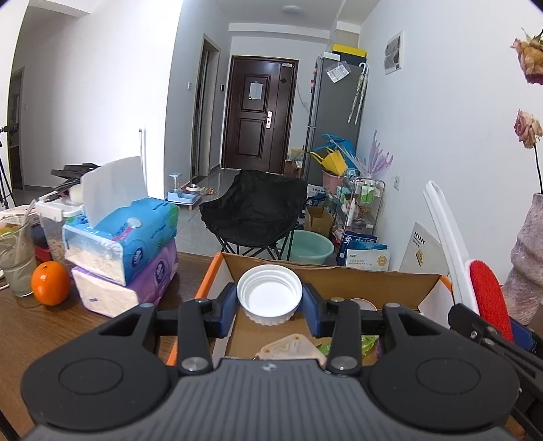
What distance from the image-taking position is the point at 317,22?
9.827ft

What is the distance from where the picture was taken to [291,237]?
63.95 inches

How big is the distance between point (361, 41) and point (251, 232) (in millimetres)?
2942

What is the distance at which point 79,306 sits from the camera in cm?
26.1

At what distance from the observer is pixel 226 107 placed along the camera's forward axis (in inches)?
164.35

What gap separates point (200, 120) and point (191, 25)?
146.4 centimetres

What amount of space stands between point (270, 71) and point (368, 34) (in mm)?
2046

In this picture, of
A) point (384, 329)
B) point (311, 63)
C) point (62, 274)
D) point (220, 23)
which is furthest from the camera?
point (311, 63)

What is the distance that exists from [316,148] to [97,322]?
240.0 cm

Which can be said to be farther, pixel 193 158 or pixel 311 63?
pixel 311 63

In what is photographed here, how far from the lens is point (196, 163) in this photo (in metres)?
3.48

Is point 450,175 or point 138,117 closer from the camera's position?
point 450,175

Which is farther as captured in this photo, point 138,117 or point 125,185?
point 138,117

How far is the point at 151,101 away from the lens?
2.15 m

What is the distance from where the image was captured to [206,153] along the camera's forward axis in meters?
3.67

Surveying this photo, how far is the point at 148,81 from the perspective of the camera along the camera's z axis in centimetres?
206.4

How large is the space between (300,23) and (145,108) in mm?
2818

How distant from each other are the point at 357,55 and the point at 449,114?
1.93 meters

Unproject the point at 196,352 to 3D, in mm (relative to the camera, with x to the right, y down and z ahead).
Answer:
(-21, 38, 64)

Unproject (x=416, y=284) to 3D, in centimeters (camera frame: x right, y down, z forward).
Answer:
(21.1, 9.2, 32.1)

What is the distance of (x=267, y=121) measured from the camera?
166.87 inches

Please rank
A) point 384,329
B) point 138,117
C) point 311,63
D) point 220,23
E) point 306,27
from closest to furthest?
point 384,329, point 138,117, point 220,23, point 306,27, point 311,63

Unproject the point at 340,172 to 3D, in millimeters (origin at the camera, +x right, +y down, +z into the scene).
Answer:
(651, -457, 2326)
